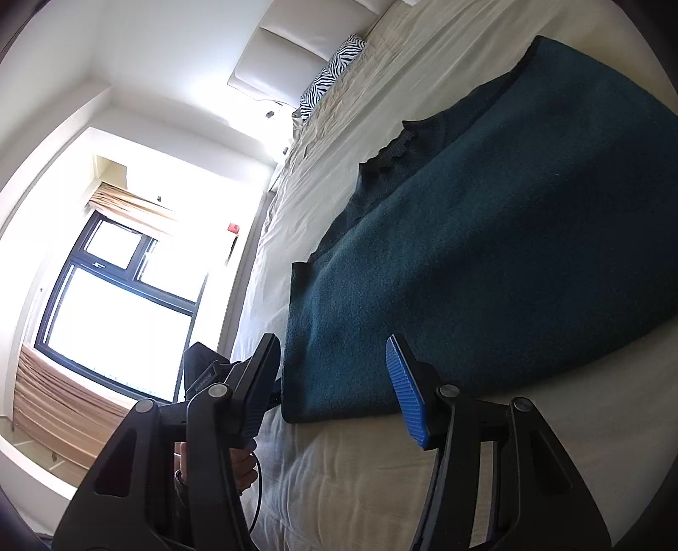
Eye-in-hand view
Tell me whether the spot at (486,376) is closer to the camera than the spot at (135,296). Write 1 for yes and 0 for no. 1
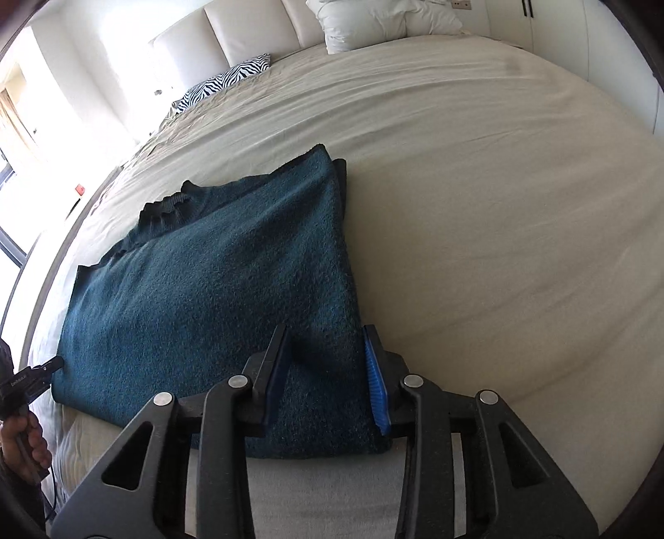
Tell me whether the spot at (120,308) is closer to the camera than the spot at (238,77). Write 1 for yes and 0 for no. 1
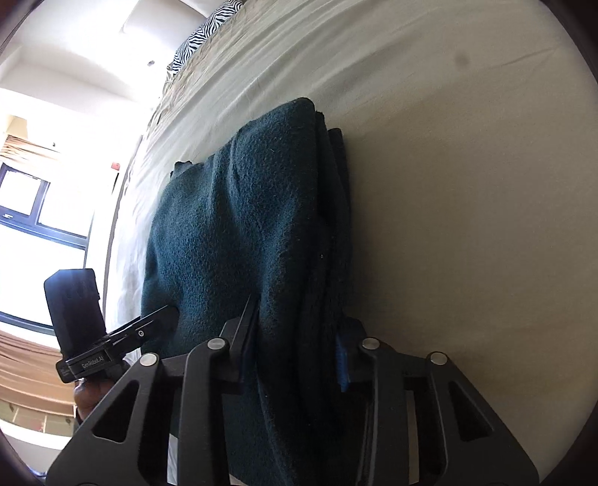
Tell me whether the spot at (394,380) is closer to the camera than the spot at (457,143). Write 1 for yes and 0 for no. 1
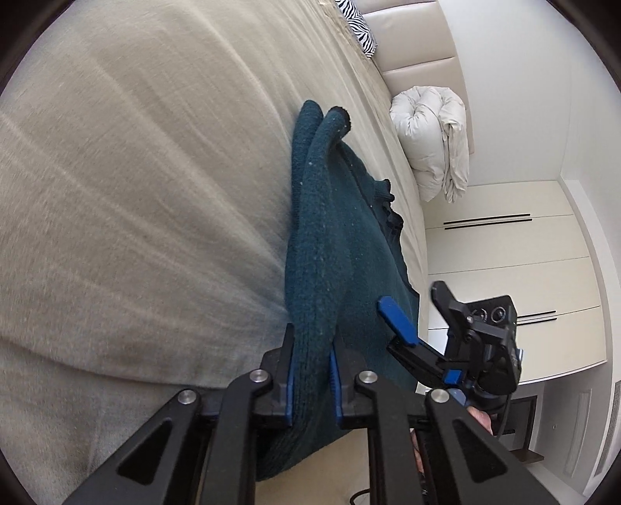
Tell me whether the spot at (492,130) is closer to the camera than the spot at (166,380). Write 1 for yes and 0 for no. 0
